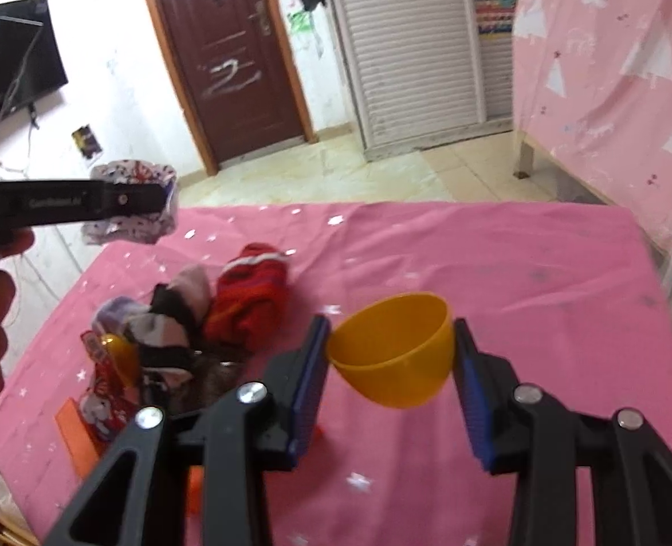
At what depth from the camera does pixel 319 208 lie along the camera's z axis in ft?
1.071

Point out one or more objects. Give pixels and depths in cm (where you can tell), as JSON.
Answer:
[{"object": "bag", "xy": [133, 229], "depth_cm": 18.7}, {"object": "orange card", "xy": [77, 419]}, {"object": "small yellow plastic half-shell", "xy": [392, 355]}]

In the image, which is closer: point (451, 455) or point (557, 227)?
point (451, 455)

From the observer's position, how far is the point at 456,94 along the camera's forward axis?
5.922ft

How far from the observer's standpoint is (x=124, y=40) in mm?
1814

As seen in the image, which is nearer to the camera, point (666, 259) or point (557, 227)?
point (557, 227)

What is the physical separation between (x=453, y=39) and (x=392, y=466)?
6.834 ft

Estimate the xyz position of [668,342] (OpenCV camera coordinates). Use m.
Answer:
(0.186, 0.047, 0.131)

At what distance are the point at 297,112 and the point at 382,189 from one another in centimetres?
114.3

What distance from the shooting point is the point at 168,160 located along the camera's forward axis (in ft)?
8.332

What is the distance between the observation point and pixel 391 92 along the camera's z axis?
5.866 feet

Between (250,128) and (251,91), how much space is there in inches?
11.48

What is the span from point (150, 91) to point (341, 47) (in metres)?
1.558

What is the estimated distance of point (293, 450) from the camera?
69 mm

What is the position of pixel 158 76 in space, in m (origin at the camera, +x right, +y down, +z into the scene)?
(-1.389, -1.396, 2.089)

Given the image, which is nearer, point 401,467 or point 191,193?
point 401,467

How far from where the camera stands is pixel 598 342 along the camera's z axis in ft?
0.500

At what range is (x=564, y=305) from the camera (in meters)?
0.177
